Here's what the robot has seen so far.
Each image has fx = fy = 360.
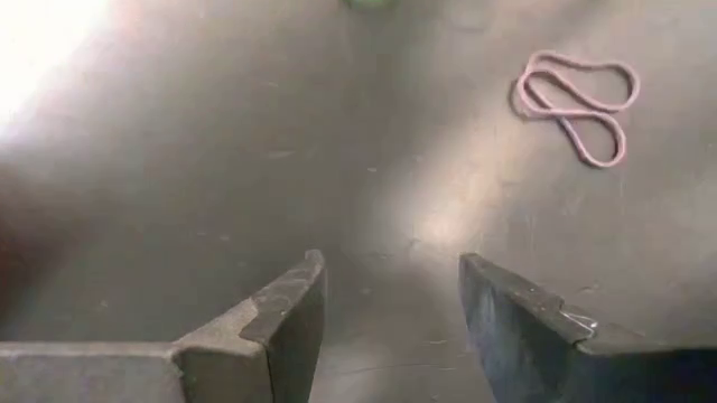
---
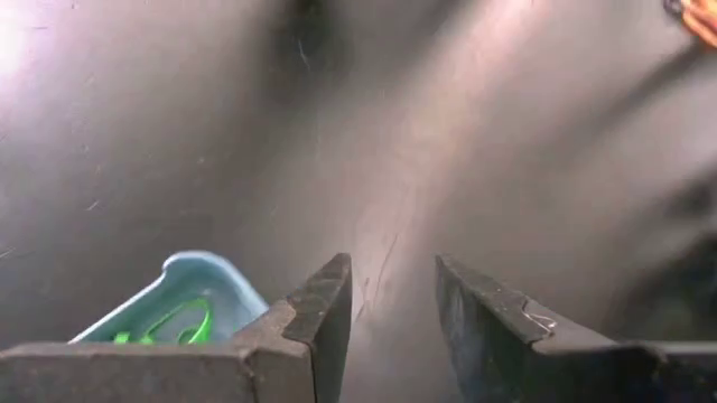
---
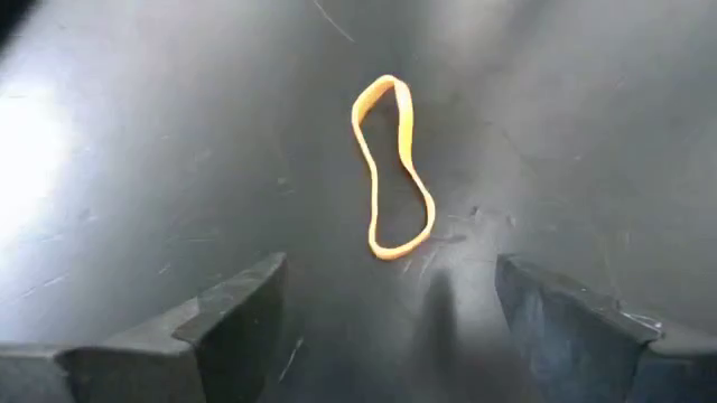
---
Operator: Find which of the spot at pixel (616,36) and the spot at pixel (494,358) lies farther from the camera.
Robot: the spot at pixel (616,36)
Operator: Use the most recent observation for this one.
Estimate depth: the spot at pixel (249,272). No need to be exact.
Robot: 91 millimetres
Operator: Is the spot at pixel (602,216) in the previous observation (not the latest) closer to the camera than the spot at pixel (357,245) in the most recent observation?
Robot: no
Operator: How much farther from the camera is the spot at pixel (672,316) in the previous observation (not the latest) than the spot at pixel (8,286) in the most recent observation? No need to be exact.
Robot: 190 millimetres
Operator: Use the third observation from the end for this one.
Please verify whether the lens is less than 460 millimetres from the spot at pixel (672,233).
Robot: yes
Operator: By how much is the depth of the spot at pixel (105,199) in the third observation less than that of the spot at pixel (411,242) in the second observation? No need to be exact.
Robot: 142 millimetres
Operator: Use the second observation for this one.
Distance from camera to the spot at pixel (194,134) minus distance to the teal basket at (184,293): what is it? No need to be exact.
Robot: 53 millimetres
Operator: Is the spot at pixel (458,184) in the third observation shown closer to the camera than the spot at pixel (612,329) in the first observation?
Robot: no
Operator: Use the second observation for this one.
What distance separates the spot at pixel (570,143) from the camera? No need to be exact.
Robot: 358 millimetres
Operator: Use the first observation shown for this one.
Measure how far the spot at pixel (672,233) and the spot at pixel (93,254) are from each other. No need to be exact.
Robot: 314 millimetres
